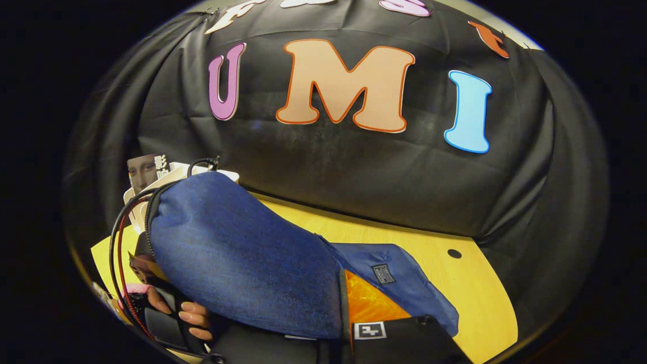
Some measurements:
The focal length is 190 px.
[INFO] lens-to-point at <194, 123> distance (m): 0.589
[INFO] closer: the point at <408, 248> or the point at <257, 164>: point at <408, 248>
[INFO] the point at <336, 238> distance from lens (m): 0.495
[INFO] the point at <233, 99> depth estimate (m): 0.512
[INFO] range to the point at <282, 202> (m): 0.668
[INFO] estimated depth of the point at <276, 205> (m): 0.636
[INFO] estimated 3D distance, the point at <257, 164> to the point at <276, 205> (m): 0.176
